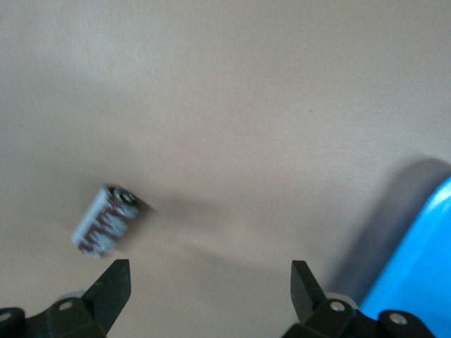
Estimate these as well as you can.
Is it a move to the right to line the TCP up with the electrolytic capacitor at (107, 220)? Reply YES or NO. NO
Moving forward 14 millimeters along where it's aimed, does the hand stay short of the electrolytic capacitor at (107, 220)? Reply YES or NO. YES
tell me up or down in the wrist image to point at the electrolytic capacitor at (107, 220) up
